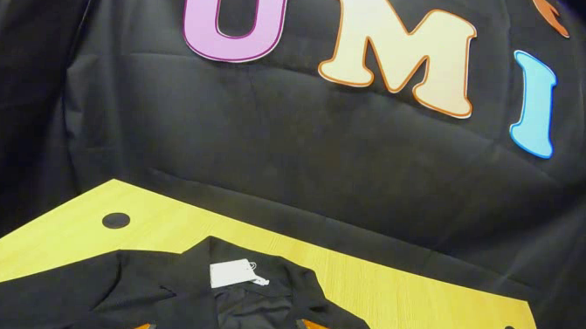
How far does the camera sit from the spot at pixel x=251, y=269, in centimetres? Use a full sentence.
The spot at pixel x=251, y=269 is at a depth of 38.5 centimetres.

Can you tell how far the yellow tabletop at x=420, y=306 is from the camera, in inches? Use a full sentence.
The camera sees the yellow tabletop at x=420, y=306 at a depth of 15.7 inches.

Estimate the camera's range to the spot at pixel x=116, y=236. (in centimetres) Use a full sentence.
Relative to the camera, the spot at pixel x=116, y=236 sits at a depth of 38.2 centimetres.

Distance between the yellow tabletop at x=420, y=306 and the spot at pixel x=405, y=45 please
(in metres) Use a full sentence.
The segment joining the yellow tabletop at x=420, y=306 and the spot at pixel x=405, y=45 has a length of 0.580 metres.

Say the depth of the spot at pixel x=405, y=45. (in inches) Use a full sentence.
From the viewpoint of this photo, the spot at pixel x=405, y=45 is 22.1 inches away.

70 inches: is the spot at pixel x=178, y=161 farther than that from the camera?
no

